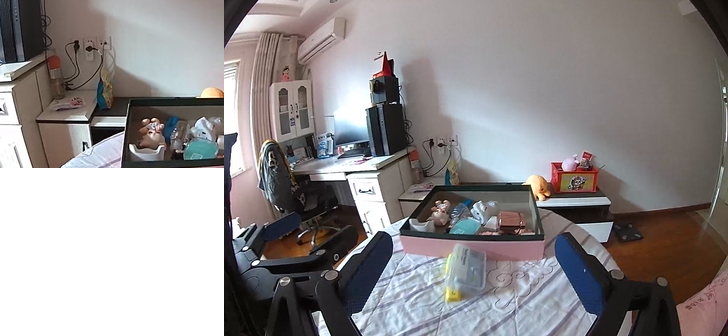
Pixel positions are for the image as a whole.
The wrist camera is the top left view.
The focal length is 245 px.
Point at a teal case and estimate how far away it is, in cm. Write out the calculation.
Position in the image: (201, 151)
Opposite edges: (184, 150), (217, 149)
Size in the image = √((217 - 184)² + (150 - 149)²) = 33 px
Actual size ≈ 5.5 cm
Depth = focal length · actual size / size in the image = 245 · 5.5 / 33 = 40.8 cm
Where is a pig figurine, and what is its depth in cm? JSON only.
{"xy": [152, 134], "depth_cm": 42.5}
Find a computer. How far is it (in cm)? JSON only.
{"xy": [18, 28], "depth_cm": 107.2}
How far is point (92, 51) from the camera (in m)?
1.43
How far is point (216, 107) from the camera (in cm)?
54.1
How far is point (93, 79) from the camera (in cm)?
148.7
